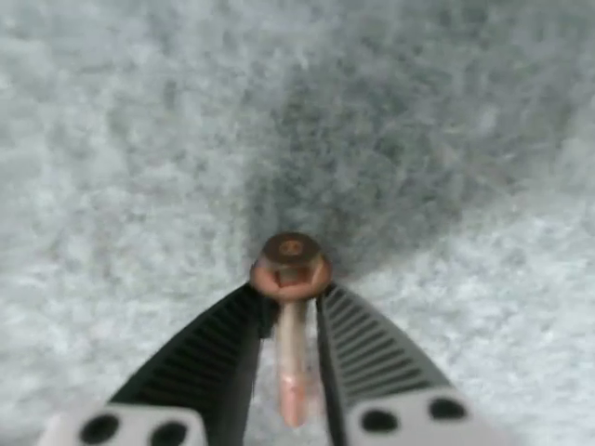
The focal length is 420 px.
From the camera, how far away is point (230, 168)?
0.318ft

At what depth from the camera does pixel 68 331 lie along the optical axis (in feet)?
0.373

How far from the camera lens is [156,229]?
0.102 metres

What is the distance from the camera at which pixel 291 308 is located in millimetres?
113

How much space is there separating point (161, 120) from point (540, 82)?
86mm

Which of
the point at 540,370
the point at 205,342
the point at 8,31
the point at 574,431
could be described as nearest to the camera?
the point at 8,31

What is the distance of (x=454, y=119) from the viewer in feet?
0.324

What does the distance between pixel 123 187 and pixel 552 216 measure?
0.113 m

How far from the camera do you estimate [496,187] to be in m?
0.110

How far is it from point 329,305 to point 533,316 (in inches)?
2.95

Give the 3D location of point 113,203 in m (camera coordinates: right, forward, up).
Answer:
(-0.043, 0.097, 0.005)

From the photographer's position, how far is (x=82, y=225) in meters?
0.099

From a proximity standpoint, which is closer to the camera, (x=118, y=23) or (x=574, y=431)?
(x=118, y=23)

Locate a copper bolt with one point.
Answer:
[292, 269]

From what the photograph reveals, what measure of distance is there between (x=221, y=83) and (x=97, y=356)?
3.35 inches

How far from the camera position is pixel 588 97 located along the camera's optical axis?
10.1cm

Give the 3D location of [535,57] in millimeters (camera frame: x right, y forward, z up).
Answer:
(53, 94, 37)

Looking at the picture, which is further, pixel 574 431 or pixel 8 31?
pixel 574 431
